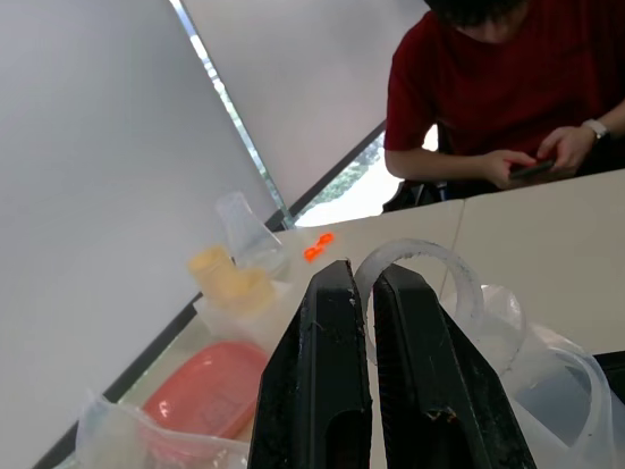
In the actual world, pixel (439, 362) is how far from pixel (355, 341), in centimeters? approx. 1.3 cm
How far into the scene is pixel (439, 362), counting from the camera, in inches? approx. 2.5 in
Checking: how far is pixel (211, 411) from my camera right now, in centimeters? approx. 44.0 cm
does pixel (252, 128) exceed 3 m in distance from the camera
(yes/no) no
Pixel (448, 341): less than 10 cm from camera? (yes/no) yes
